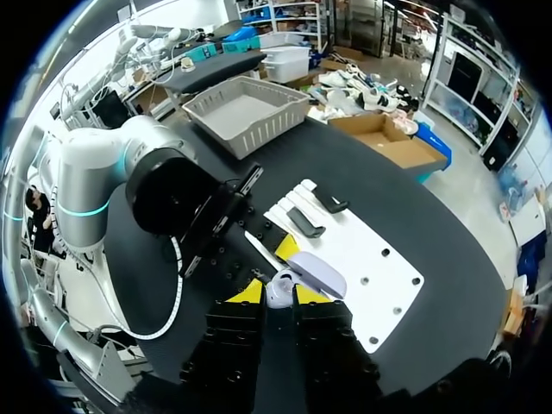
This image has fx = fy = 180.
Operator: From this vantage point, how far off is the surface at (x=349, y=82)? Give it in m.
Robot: 0.823 m
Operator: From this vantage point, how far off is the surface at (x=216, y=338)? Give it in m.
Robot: 0.066 m
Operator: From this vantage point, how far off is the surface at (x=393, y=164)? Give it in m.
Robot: 0.354 m
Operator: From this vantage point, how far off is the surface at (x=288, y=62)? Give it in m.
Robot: 1.161 m
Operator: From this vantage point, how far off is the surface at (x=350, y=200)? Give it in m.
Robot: 0.322 m
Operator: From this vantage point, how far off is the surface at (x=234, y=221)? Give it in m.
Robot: 0.165 m
